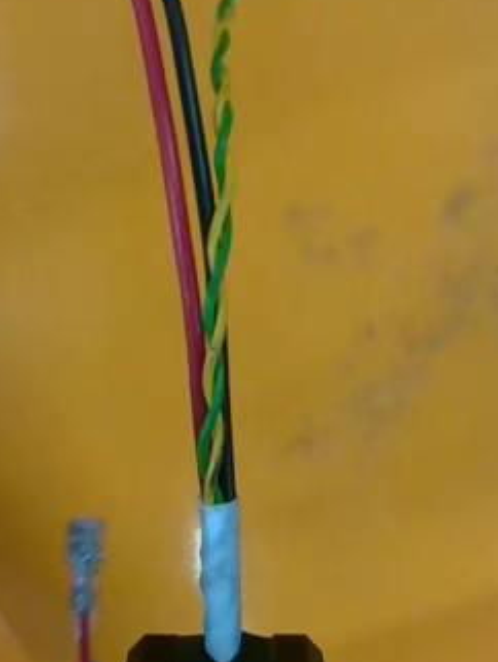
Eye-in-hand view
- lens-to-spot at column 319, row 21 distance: 6.9 inches
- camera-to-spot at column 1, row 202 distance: 7.5 inches
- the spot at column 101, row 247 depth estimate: 7.7 inches
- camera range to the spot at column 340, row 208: 7.5 inches
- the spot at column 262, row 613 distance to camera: 9.5 inches
